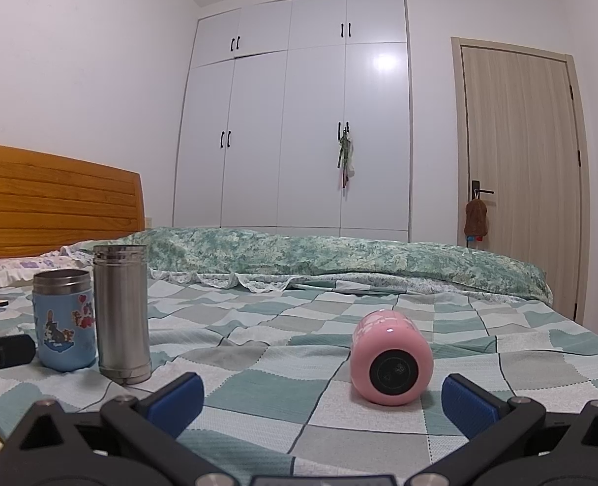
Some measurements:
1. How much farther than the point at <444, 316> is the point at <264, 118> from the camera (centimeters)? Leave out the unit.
177
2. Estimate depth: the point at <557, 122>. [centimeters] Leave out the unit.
191
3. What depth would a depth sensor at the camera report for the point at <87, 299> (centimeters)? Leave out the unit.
38
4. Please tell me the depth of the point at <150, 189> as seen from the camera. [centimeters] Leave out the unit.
248
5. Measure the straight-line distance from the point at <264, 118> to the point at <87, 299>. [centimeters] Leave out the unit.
234
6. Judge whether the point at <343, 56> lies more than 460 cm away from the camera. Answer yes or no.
No
